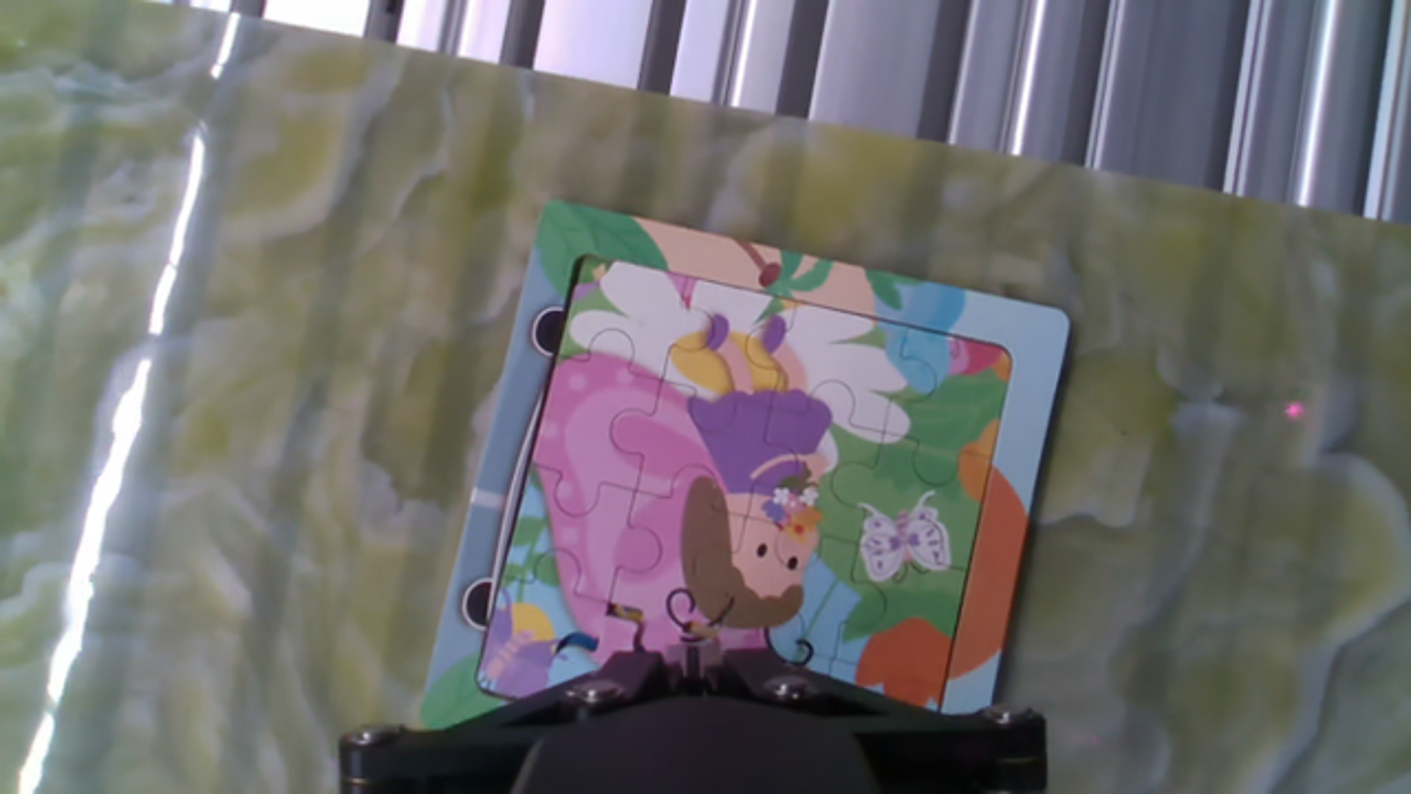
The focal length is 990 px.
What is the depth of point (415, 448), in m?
0.280
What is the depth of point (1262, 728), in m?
0.269
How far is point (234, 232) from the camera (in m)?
0.285
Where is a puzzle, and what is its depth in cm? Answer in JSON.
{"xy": [785, 420], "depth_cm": 27.2}
